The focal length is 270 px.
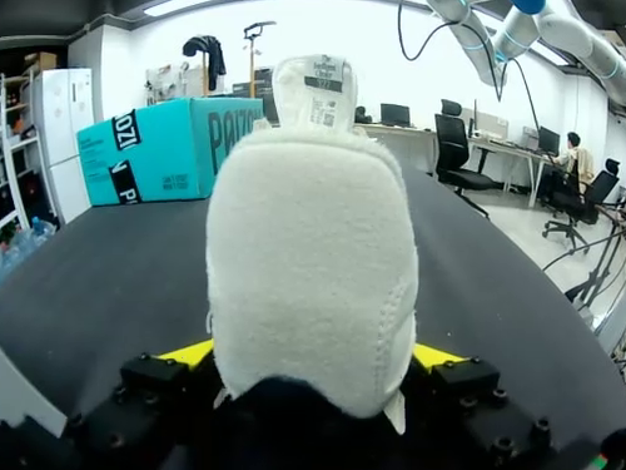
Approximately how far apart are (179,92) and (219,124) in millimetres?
3197

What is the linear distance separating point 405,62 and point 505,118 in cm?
163.3

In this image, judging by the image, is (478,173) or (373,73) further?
(373,73)

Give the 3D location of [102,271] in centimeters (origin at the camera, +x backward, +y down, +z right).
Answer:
(-20.4, 3.3, -21.5)

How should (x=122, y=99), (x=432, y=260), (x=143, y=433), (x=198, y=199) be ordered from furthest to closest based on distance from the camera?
(x=122, y=99)
(x=198, y=199)
(x=432, y=260)
(x=143, y=433)

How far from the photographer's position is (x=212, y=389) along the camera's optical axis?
3.06 inches

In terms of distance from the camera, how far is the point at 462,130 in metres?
2.18

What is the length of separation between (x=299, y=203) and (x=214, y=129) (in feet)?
1.35

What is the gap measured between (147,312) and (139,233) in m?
0.16

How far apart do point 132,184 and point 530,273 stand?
570mm

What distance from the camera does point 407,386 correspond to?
8.0 cm

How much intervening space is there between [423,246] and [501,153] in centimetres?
384.3

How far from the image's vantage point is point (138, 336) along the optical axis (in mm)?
140

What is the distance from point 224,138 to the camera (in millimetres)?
435

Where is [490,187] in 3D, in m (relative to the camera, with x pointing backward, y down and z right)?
(-1.998, -0.461, 1.622)

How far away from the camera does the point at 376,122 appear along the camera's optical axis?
283.3 centimetres

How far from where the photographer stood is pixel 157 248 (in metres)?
0.24

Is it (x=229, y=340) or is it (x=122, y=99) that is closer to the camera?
(x=229, y=340)

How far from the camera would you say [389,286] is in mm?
57

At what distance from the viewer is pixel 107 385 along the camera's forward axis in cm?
10.1

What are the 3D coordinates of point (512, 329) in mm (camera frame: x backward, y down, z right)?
(-144, 66, 149)

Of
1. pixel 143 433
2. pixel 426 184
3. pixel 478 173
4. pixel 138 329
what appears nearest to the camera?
pixel 143 433

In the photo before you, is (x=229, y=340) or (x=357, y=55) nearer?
(x=229, y=340)
